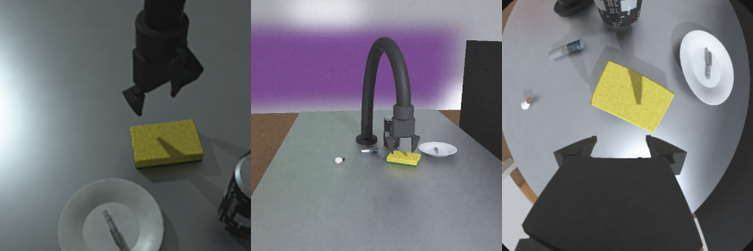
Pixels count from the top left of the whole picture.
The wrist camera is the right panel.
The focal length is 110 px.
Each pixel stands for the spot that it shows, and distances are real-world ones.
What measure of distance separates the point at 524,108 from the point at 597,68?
18.0cm

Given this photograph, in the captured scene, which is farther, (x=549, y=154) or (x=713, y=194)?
(x=713, y=194)

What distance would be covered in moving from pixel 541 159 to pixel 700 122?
1.325ft

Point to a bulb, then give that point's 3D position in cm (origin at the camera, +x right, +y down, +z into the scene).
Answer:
(526,102), at (-21.1, -4.9, 14.5)

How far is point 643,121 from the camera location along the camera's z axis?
0.15m

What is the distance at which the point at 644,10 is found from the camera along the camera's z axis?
0.11 meters

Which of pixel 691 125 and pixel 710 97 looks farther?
pixel 691 125

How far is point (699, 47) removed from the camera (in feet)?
0.41

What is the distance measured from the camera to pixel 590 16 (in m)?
0.11

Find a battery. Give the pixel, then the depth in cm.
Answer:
[566,50], 11.9 cm

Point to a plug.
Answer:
(709,64)

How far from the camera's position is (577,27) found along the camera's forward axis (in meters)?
0.12

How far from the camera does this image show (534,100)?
0.16 m

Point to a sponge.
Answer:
(631, 96)

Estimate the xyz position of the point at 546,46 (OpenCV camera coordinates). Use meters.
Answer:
(-0.161, -0.161, 0.123)

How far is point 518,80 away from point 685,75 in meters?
0.36

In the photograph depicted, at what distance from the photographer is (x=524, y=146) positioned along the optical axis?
201 mm

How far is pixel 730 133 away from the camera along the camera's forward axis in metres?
0.19

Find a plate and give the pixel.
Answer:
[698, 67]

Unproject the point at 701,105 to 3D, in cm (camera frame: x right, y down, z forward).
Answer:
(14.4, -4.0, 16.6)

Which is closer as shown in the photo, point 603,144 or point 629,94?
point 629,94

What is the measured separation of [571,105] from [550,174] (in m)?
0.23
